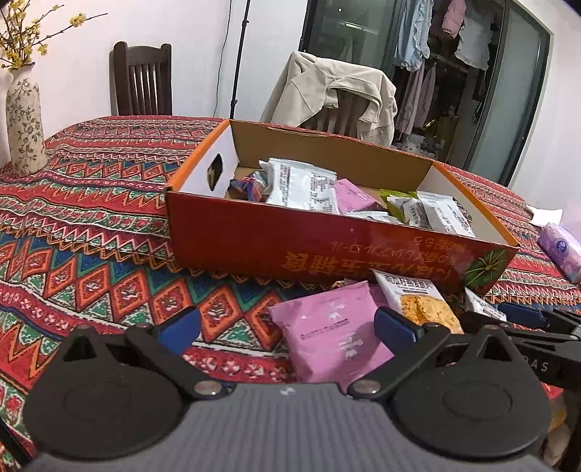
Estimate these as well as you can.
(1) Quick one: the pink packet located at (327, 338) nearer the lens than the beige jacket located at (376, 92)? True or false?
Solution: true
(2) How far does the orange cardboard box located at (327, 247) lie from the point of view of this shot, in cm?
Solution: approx. 19.3 centimetres
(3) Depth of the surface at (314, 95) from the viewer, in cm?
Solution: approx. 103.2 centimetres
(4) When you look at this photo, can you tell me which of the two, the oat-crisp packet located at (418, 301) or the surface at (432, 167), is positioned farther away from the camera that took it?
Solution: the surface at (432, 167)
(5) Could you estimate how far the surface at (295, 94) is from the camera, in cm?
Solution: approx. 102.0 centimetres
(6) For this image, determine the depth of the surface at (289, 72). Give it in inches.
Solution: approx. 39.2 inches
